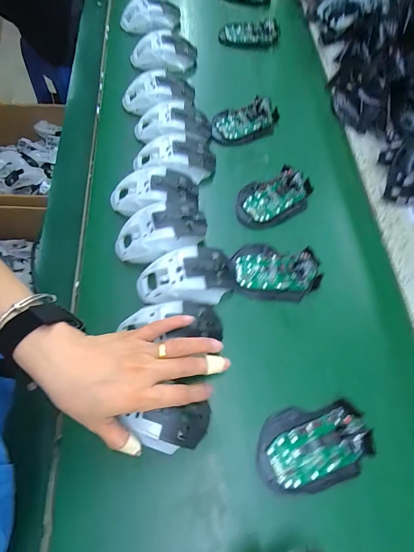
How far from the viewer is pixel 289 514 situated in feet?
0.952

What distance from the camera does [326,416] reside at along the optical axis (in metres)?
0.317

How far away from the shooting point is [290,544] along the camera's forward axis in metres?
0.282

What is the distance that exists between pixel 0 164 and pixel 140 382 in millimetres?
962

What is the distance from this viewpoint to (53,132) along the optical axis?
1.036 m

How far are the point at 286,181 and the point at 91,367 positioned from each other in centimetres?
34.4

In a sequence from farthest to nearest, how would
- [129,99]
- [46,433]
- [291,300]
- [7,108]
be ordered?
[7,108] > [129,99] > [291,300] > [46,433]

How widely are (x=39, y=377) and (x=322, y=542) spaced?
298mm

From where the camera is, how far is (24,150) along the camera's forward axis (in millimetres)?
1001

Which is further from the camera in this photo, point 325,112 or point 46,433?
point 325,112

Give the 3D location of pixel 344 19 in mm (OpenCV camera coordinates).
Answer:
(271, -504, 605)

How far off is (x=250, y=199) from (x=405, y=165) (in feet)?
0.809

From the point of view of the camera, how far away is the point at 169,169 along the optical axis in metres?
0.413

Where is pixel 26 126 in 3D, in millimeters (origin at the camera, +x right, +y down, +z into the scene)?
(-606, -501, 1030)

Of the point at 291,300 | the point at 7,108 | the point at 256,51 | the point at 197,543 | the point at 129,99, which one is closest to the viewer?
the point at 197,543

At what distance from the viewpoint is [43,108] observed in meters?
0.944

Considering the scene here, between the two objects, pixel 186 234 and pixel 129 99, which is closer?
pixel 186 234

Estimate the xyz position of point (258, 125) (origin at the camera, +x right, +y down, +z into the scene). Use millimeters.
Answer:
(82, -241, 493)

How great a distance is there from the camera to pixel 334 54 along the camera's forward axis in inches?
23.47

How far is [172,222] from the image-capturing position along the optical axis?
0.367 metres

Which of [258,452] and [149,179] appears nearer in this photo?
[258,452]

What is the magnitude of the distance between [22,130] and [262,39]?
86.6 cm

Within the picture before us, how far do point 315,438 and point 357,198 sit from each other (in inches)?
12.69
